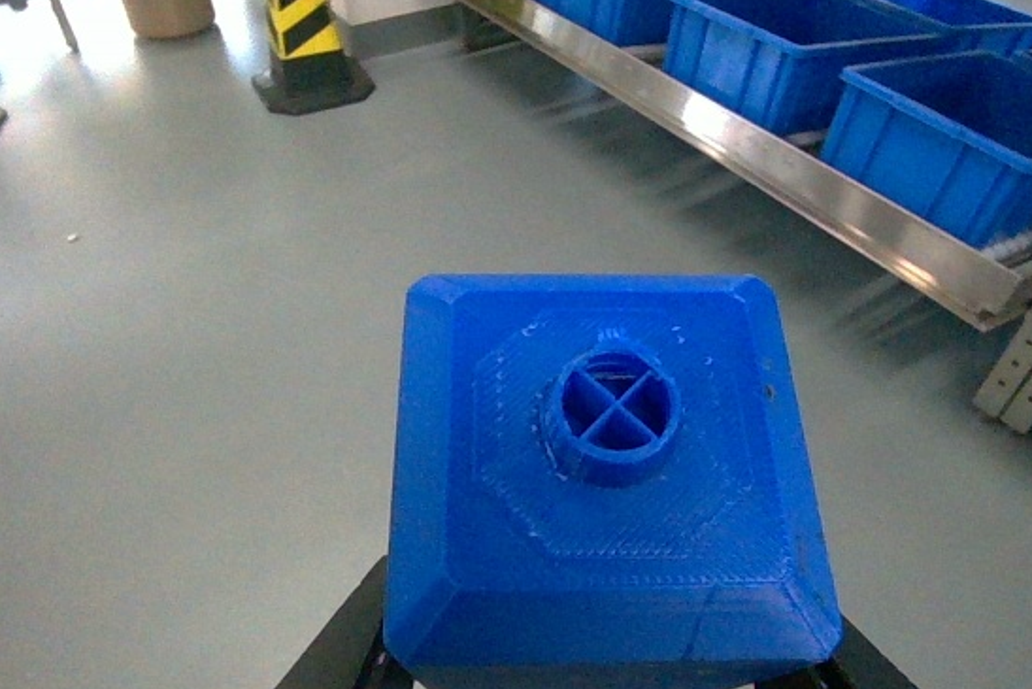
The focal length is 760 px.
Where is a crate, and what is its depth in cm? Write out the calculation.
Position in the image: (768, 51)
Opposite edges: (665, 59), (883, 59)
Size in the image = 883 - 665 = 218 px
Real size ~ 43.6 cm
Depth = focal length * real size / size in the image = 760 * 43.6 / 218 = 152.0 cm
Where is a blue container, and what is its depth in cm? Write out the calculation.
Position in the image: (610, 544)
Opposite edges: (393, 491), (814, 491)
Size in the image = 814 - 393 = 421 px
Real size ~ 4.2 cm
Depth = focal length * real size / size in the image = 760 * 4.2 / 421 = 7.6 cm
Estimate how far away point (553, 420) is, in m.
0.075
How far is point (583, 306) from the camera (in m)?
0.086
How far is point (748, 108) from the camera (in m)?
1.501
